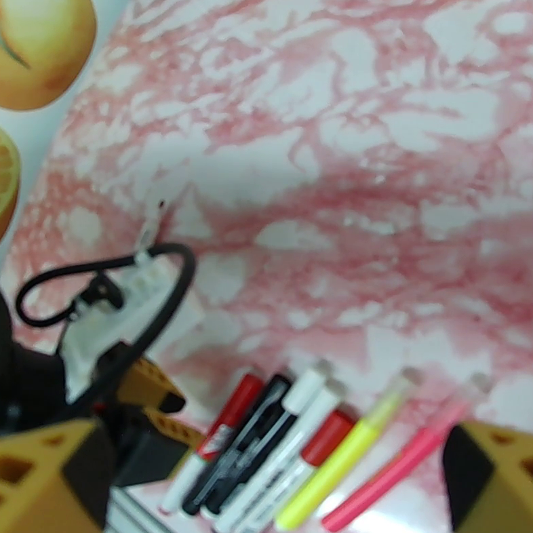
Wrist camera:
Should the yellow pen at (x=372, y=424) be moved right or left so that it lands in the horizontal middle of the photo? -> left
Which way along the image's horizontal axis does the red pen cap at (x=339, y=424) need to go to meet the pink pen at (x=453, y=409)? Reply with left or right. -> right
